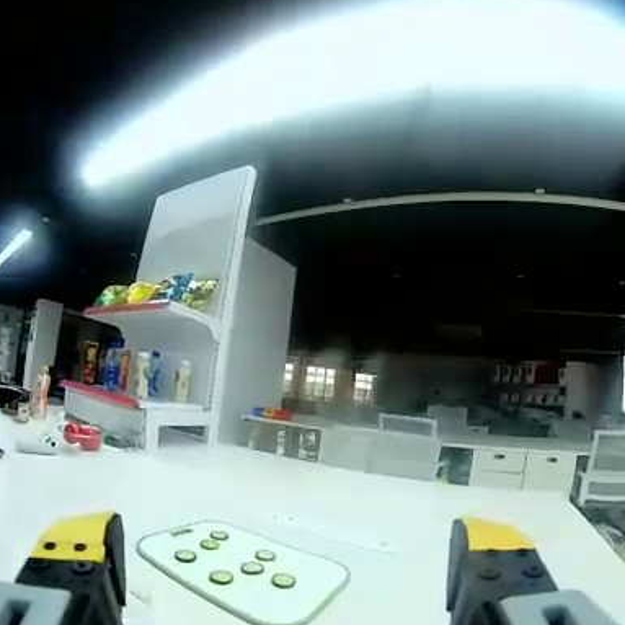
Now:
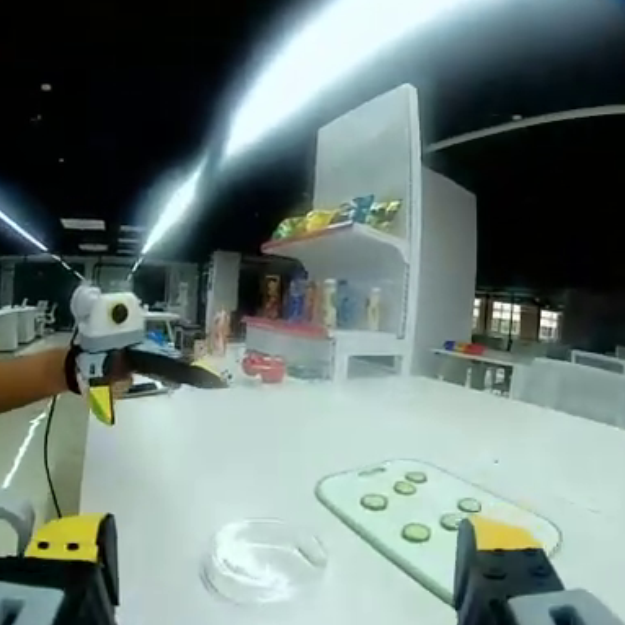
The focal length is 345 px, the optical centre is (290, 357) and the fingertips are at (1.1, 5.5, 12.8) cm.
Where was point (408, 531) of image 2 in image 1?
[215, 576]
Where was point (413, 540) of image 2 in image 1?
[219, 583]
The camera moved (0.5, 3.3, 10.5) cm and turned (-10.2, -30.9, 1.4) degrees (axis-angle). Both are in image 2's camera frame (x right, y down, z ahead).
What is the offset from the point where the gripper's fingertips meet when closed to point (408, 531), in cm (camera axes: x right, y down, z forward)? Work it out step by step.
In image 1: (215, 576)
Lens distortion: too large to triangulate
Depth by eye ≈ 30.6 cm
Right of the camera ≈ 12.1 cm
Down from the camera ≈ 17.8 cm
Offset = (right, down, depth) - fingertips = (12.1, 17.8, 30.6) - (1.1, 5.5, 12.8) = (11.0, 12.3, 17.8) cm
Between the fingers? no
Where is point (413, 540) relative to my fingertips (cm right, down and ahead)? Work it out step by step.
In image 1: (219, 583)
Lens distortion: too large to triangulate
Depth by eye ≈ 29.3 cm
Right of the camera ≈ 12.2 cm
Down from the camera ≈ 18.3 cm
Offset = (right, down, depth) - fingertips = (12.2, 18.3, 29.3) - (1.1, 5.5, 12.8) = (11.1, 12.8, 16.5) cm
Between the fingers? no
